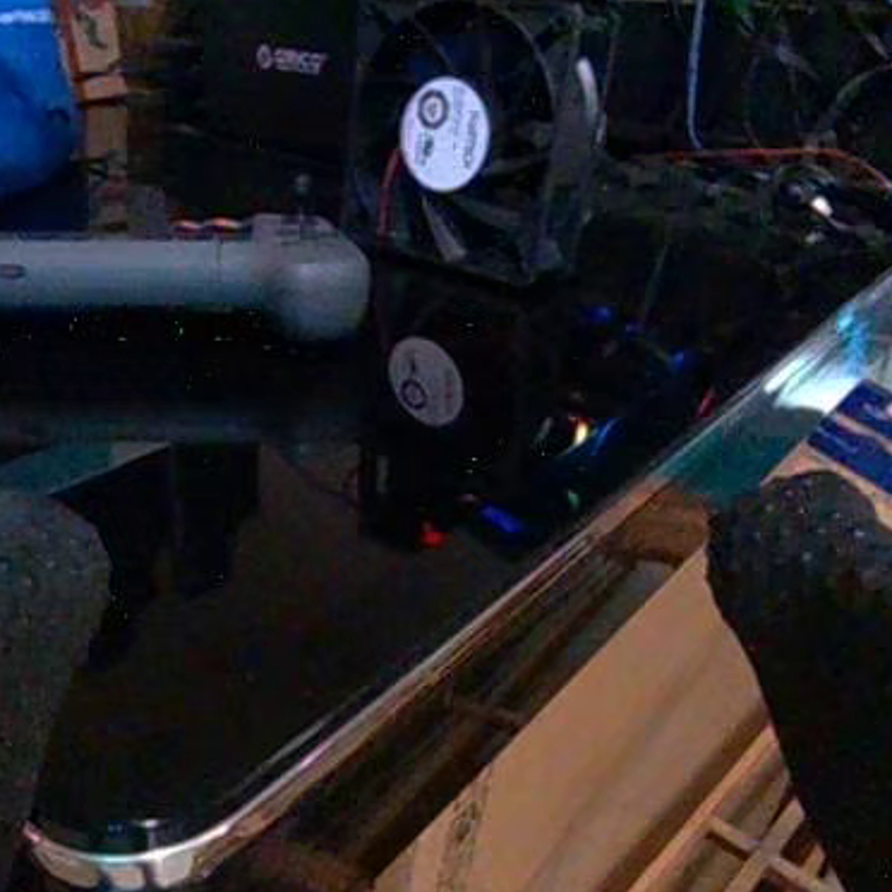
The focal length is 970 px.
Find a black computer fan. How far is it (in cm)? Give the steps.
Pixel: (478, 161)
Edge pixels: (467, 269), (482, 1)
Size in pixels = sqrt((482 - 467)**2 + (269 - 1)**2) = 268 px
Physical size ~ 11.2 cm
Distance from the camera = focal length * physical size / size in pixels = 970 * 11.2 / 268 = 40.5 cm
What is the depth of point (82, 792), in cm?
18.2
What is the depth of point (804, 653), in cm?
8.6
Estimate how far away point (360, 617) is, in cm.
22.9
